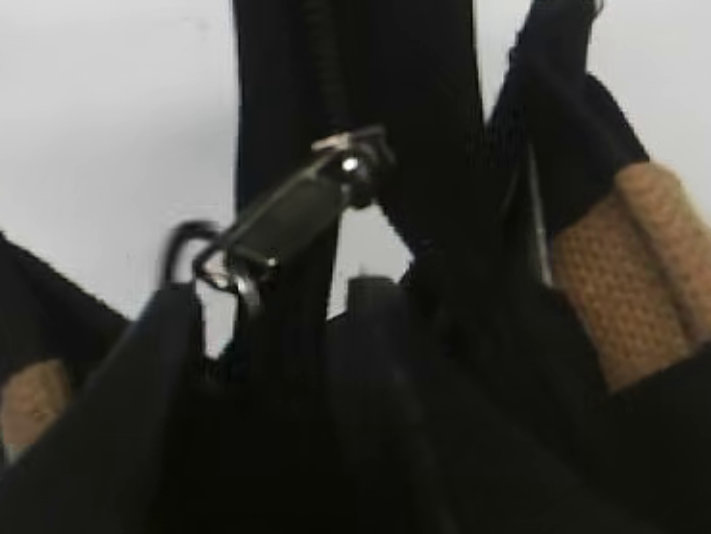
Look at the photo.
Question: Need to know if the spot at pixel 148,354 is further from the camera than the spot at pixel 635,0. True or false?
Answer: False

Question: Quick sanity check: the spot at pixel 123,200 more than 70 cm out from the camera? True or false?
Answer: False

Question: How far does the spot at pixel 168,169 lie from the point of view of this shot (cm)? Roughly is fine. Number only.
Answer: 33

